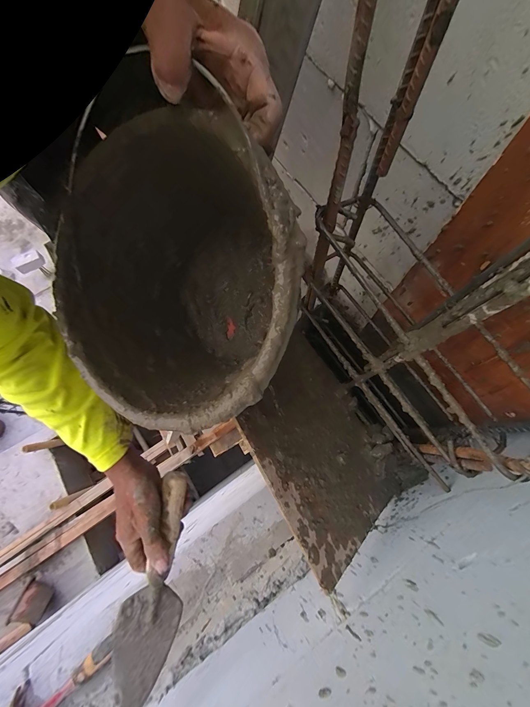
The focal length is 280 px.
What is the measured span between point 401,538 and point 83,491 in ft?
8.315

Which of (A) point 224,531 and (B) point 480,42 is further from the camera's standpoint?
(A) point 224,531

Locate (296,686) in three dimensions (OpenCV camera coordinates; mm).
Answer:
(32, 339, 288)

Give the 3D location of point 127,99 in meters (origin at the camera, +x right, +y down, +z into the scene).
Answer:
(-0.146, -0.271, 0.301)

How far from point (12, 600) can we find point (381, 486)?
2.699 metres

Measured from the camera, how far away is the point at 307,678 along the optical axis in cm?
28.8

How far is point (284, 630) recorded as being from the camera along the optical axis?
38.2cm

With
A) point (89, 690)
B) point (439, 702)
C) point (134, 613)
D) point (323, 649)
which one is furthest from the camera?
point (89, 690)

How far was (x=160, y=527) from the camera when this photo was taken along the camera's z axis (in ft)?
1.173

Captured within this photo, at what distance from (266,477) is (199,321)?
22.5cm

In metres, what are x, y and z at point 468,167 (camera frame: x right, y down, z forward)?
(0.220, -0.201, 0.306)

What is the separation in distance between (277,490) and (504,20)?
1.628ft

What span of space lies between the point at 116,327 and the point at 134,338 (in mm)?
21

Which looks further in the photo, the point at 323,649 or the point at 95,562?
the point at 95,562

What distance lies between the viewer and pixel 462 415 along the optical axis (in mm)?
274

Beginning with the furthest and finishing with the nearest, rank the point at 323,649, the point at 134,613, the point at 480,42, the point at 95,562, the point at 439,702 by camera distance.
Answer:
the point at 95,562
the point at 134,613
the point at 323,649
the point at 480,42
the point at 439,702

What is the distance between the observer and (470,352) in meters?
0.406

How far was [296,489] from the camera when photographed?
1.247ft

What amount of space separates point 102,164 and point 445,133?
1.156 feet

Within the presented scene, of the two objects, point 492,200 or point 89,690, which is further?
point 89,690

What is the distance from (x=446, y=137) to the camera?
310mm

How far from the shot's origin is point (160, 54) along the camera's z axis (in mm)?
172

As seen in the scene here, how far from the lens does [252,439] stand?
0.383 metres
